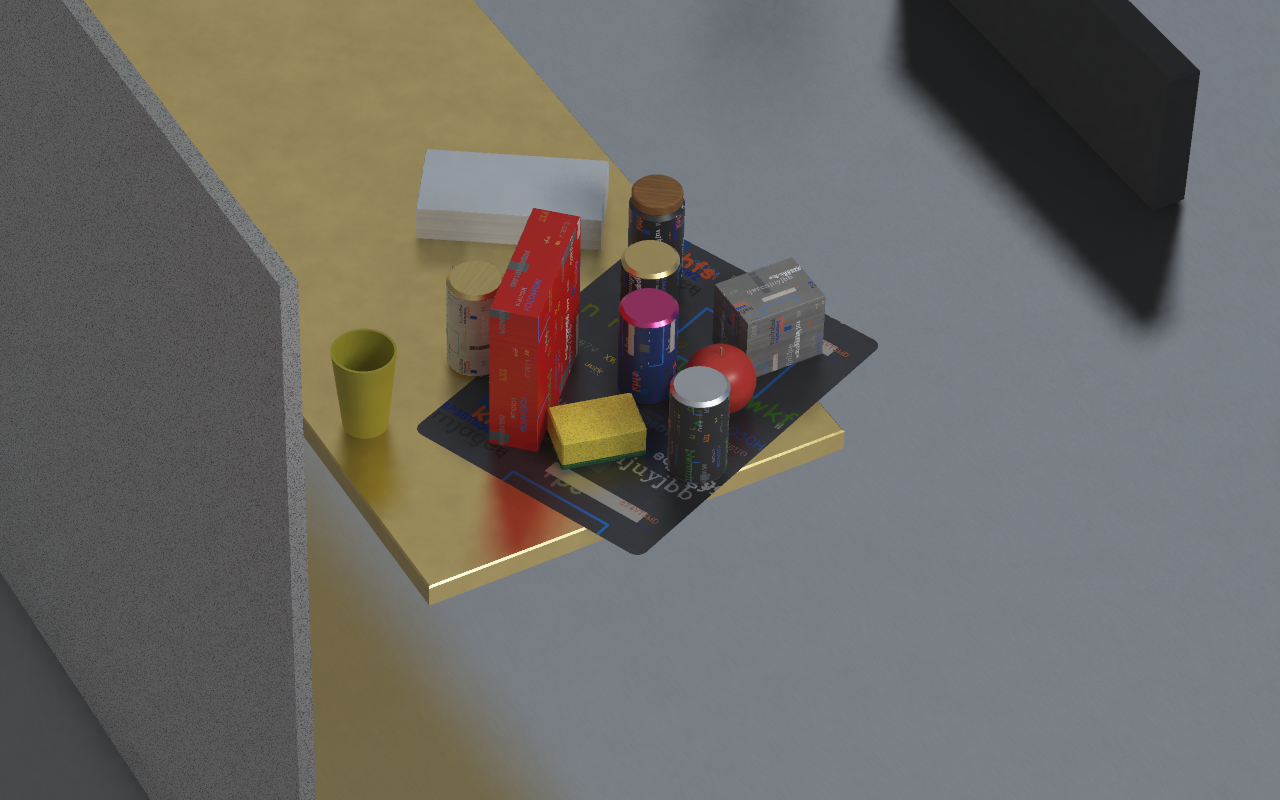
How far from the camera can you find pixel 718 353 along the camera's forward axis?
5.487 meters

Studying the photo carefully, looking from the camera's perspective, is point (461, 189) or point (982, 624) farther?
point (982, 624)

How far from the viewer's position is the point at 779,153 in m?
6.863

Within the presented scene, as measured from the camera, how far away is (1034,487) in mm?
6382

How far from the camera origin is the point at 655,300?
5.478 metres

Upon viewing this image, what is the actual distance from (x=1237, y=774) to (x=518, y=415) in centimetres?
112.4

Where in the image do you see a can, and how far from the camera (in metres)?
(470,316), 5.494 metres

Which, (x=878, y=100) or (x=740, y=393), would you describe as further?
(x=878, y=100)

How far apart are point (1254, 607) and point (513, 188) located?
1.162 metres

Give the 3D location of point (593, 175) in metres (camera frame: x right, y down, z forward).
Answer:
(-0.054, -0.261, 5.750)

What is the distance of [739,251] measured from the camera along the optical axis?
264.14 inches

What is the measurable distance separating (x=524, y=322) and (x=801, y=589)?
1002 millimetres

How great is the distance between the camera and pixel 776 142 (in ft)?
22.572

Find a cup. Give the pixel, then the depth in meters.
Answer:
[364, 380], 5.411 meters

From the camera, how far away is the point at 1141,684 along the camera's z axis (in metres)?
6.127

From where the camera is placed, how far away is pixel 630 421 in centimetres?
545.4

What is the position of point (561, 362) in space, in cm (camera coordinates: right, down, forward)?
(-8.7, -4.2, 551.0)

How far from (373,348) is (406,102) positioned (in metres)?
0.538

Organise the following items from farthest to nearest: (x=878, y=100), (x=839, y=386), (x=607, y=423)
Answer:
(x=878, y=100) > (x=839, y=386) > (x=607, y=423)
